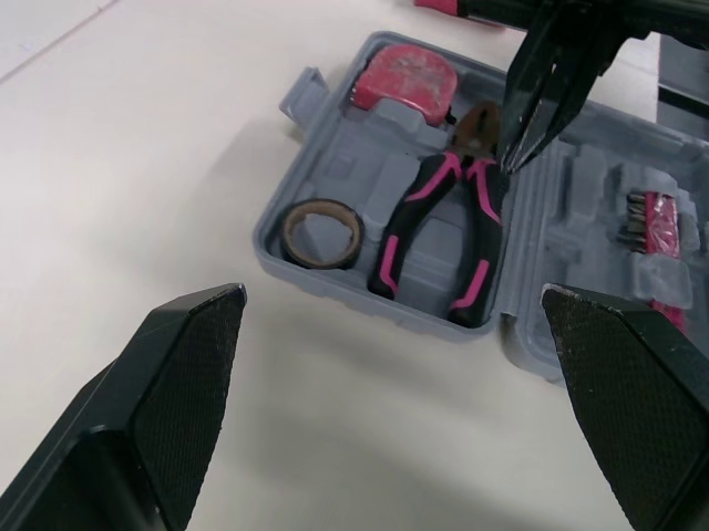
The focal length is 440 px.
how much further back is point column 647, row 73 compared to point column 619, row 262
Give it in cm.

~11.4 cm

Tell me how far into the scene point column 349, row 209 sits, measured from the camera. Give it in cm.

~22.8 cm

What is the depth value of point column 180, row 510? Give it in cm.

~6.8 cm

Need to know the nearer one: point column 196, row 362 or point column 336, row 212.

point column 196, row 362

